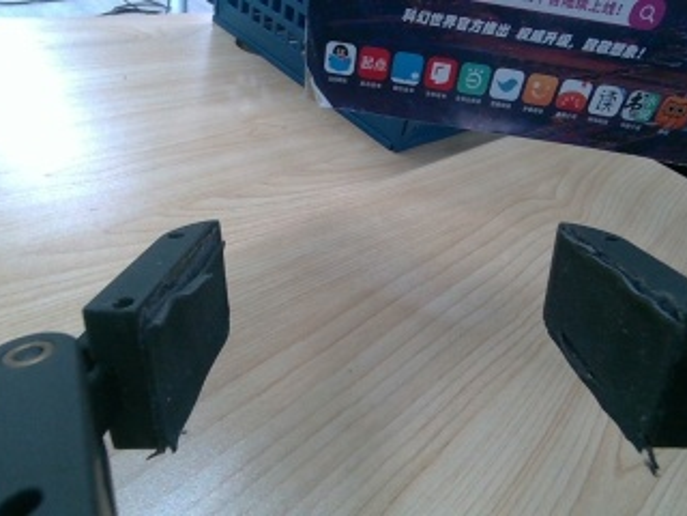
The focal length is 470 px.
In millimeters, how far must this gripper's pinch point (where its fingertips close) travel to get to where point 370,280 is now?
135

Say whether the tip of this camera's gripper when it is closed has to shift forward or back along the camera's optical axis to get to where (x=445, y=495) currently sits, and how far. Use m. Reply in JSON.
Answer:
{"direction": "forward", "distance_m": 0.061}

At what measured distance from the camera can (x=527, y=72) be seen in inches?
7.53

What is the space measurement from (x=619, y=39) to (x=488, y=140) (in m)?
0.217

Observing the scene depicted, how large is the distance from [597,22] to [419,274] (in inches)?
5.54

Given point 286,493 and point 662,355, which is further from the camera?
point 286,493

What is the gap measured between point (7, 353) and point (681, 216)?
0.453m

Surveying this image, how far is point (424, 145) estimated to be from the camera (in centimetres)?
36.9

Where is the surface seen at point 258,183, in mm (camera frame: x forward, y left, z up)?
(286, 51, 45)

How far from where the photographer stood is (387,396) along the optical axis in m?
0.197

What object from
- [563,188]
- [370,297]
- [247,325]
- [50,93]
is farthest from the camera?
[563,188]

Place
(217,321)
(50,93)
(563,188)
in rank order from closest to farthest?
1. (217,321)
2. (50,93)
3. (563,188)

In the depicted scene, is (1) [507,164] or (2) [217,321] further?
(1) [507,164]

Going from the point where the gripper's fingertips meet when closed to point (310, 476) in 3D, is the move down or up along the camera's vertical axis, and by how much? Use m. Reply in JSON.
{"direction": "down", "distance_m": 0.076}

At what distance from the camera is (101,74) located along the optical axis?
1.118ft

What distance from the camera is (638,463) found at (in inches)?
7.75

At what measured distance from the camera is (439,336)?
0.227m

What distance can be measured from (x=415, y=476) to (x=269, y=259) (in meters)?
0.124

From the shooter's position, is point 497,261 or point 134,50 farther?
point 134,50

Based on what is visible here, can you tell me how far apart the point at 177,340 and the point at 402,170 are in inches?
10.77

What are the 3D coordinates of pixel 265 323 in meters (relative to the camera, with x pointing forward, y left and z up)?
(0.212, 0.035, -0.030)

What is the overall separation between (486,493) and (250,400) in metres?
0.097

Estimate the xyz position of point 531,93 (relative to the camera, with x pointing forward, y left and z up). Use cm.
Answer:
(19.5, -8.0, 7.0)

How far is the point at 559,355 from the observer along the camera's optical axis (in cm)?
23.4

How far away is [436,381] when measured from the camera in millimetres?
208

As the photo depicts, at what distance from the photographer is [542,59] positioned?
188 mm

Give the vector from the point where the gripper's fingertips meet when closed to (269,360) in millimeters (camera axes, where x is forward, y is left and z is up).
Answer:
(87, 45, -41)
